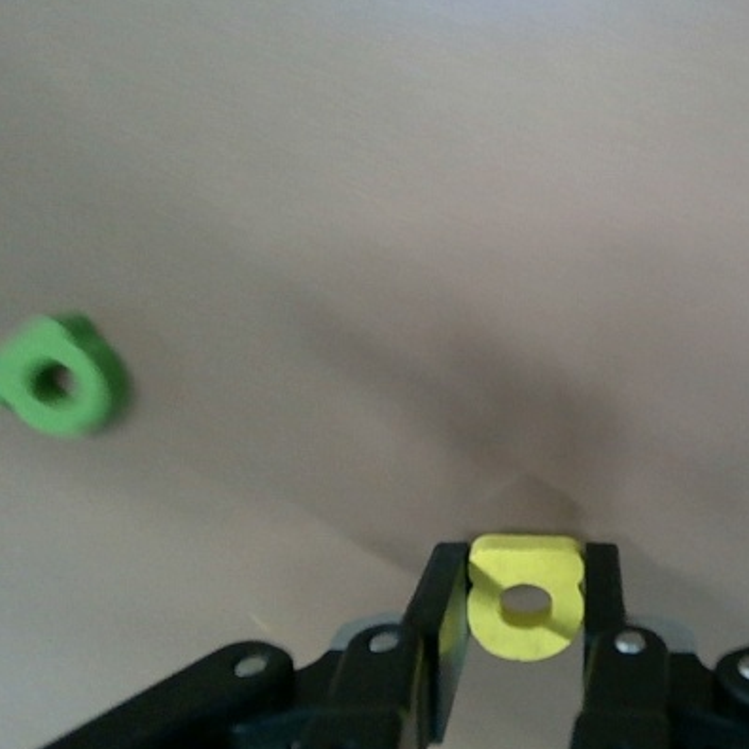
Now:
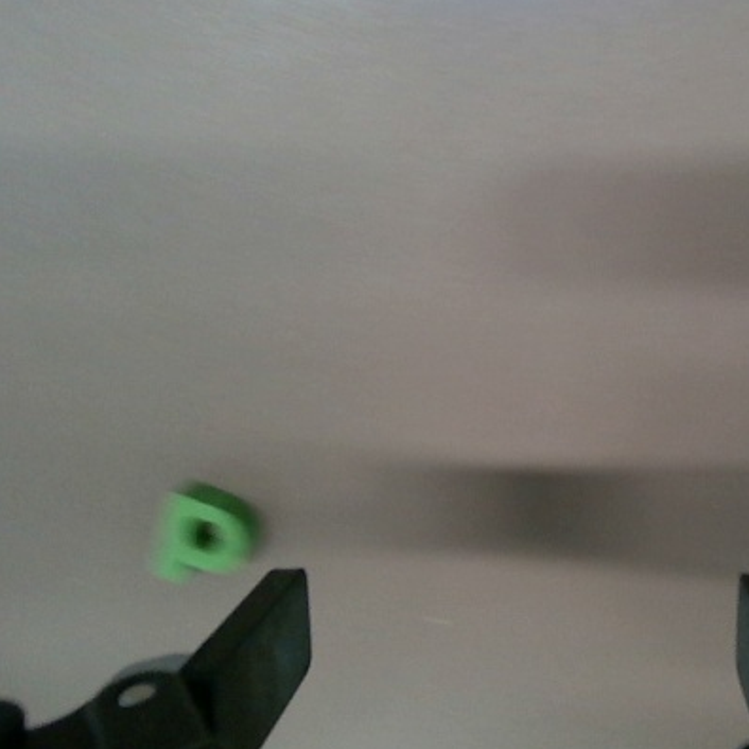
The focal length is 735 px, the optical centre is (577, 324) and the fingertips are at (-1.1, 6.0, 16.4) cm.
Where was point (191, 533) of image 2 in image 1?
[34, 372]
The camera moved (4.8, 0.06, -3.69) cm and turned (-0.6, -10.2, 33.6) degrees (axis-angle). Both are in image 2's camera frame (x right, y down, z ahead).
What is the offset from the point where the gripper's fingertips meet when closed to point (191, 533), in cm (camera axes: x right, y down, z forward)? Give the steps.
In image 1: (34, 372)
Lens distortion: small
Without the rotation = (34, 372) rotated by (0.6, 10.2, -33.6) degrees = (309, 589)
Parallax in x = 309 - 191 = 118 px
Pixels from centre = 309 - 577 = -268 px
Depth = (focal length × move right - pixels from centre × move ahead) / parallax = (735 × 4.8 - (-268) × (-3.69)) / 118 = (3528 - 988.92) / 118 = 2539.08 / 118 = 21.5 cm
Right of the camera = (x - centre x) × depth / focal length = (191 - 577) × 21.5 / 735 = -11.3 cm
Down from the camera = (y - centre y) × depth / focal length = (533 - 324) × 21.5 / 735 = 6.1 cm
Offset = (right, down, depth) - fingertips = (-11.3, 6.1, 21.5) - (-1.1, 6.0, 16.4) = (-10.2, 0.1, 5.1) cm
Between the fingers? no
